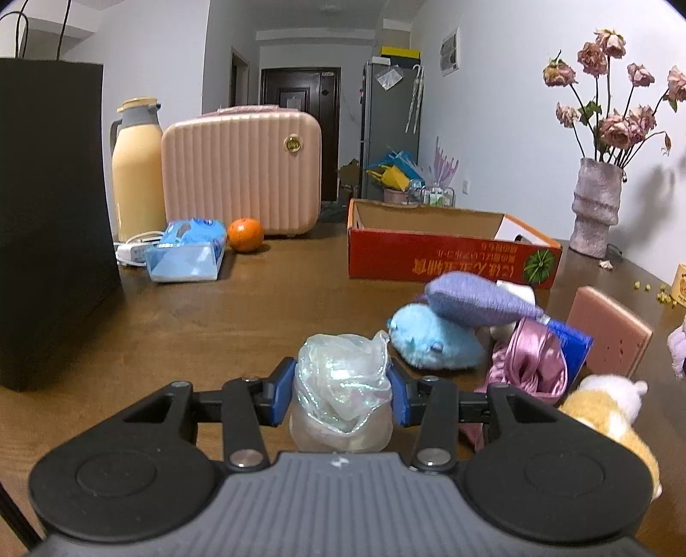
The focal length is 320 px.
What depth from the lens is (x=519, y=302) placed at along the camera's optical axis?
22.2 cm

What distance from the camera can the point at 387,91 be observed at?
8.759 feet

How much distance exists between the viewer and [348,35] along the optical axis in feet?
11.530

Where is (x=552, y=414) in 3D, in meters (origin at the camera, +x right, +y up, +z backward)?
(0.061, -0.037, -0.072)

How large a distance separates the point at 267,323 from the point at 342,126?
4717 mm

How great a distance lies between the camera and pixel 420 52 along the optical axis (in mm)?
2568

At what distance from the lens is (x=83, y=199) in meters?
0.293

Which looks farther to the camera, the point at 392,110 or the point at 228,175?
the point at 392,110

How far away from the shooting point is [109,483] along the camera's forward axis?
40 millimetres

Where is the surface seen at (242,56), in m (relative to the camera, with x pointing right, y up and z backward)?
(-1.203, 2.785, -3.025)

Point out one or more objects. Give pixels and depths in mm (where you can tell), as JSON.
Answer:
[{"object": "blue plush", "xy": [433, 343], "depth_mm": 245}, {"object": "crumpled clear plastic bag", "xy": [343, 386]}, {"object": "pink sponge", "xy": [609, 339], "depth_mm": 228}, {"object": "yellow thermos", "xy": [137, 172], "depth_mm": 515}, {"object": "yellow-white plush", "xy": [609, 424]}, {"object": "open red cardboard box", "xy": [450, 253], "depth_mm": 412}]

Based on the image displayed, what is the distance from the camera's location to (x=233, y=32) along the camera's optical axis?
2.540 m

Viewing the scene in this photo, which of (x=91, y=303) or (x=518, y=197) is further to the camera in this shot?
(x=518, y=197)

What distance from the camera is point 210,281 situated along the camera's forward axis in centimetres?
41.6

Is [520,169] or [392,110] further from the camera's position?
[392,110]

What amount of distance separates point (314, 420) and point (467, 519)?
0.299 feet

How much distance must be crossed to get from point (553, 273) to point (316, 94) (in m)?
4.716

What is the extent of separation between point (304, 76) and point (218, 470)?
507.3 cm
